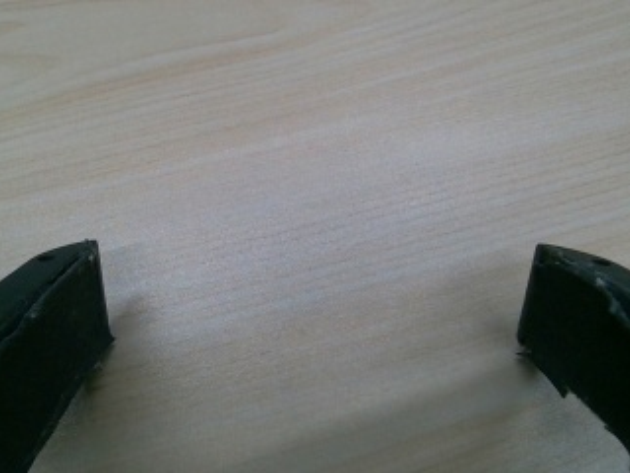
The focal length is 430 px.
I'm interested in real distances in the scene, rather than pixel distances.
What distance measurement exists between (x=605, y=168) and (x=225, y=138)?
0.105 m

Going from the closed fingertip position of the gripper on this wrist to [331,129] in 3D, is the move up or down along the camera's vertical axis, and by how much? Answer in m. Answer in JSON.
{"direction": "up", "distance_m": 0.038}

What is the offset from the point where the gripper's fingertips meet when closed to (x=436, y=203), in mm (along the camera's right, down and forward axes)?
(33, -16, 2)

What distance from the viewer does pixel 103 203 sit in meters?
0.108

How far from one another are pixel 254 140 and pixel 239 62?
0.103ft

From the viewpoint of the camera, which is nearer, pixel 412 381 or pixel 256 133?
pixel 412 381

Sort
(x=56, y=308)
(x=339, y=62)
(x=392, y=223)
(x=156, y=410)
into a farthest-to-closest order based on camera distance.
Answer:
(x=339, y=62)
(x=392, y=223)
(x=156, y=410)
(x=56, y=308)

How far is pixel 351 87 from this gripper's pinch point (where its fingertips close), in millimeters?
57

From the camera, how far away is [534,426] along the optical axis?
9.4cm

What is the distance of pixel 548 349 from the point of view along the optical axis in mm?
83

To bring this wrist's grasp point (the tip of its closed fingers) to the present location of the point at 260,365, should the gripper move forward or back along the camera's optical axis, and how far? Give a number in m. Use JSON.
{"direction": "back", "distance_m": 0.020}

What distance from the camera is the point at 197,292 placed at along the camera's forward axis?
0.100m

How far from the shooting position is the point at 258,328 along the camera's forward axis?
98mm

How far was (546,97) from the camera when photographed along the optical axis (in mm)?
135

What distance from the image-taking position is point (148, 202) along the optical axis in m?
0.109

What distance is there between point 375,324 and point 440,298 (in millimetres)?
17

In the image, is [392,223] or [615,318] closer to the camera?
[615,318]

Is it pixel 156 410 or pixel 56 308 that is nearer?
pixel 56 308

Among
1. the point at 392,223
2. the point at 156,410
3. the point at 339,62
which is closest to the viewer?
the point at 156,410

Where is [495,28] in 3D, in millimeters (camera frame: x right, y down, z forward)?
(59, -69, 147)

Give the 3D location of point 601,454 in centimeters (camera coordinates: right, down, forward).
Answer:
(5.8, 4.4, 9.2)

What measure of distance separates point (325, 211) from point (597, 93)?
0.306 ft

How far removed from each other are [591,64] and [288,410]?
139 mm

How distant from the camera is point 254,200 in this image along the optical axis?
0.367 feet

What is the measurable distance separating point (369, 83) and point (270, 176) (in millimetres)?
45

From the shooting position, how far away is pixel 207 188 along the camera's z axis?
0.368 ft

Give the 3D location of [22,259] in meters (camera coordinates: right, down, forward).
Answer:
(-0.073, 0.006, 0.100)
